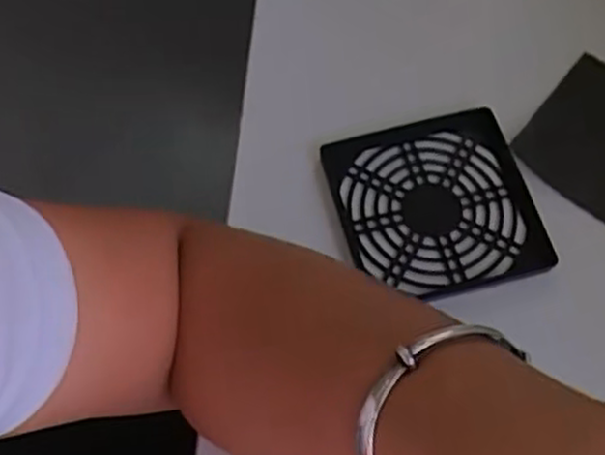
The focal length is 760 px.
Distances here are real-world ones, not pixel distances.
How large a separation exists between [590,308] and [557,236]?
40mm

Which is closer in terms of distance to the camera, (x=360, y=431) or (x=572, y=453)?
(x=572, y=453)

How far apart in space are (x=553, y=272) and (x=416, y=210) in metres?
0.075

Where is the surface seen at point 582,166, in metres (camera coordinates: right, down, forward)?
(0.150, -0.032, 0.415)

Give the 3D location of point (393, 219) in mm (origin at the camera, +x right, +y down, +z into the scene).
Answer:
(48, -4, 403)

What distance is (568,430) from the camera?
188 mm

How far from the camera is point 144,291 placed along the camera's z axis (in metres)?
0.278

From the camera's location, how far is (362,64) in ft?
3.006

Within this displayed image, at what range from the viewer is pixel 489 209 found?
15.98 inches

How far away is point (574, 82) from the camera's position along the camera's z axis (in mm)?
443

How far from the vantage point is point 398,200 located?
0.409 meters

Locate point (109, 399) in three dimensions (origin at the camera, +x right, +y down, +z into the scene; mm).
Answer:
(-76, 67, 293)

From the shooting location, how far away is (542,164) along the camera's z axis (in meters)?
0.416

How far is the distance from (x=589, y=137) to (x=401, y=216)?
0.115m

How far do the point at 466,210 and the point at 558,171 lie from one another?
0.186 feet

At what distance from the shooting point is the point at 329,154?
420 mm

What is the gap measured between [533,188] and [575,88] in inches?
2.96

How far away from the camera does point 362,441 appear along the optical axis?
227 millimetres

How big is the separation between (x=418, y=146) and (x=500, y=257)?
0.076 m
